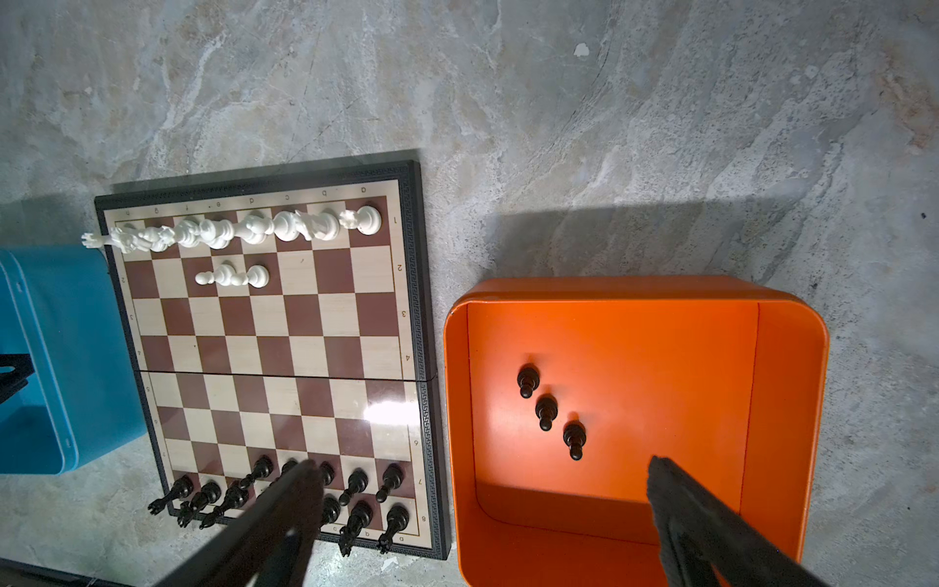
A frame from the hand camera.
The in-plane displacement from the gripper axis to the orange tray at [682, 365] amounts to 13 cm to the right and 5 cm down.
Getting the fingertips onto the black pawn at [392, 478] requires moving 7 cm to the left, 15 cm down and 10 cm forward.
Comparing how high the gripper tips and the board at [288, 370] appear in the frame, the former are lower.
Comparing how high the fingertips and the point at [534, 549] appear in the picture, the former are higher.
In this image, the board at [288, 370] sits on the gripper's left.
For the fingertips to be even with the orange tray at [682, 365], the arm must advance 11 cm.
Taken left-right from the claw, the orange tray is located 13 cm to the right.
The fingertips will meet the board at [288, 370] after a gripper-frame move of 15 cm to the left, 9 cm down and 15 cm forward.
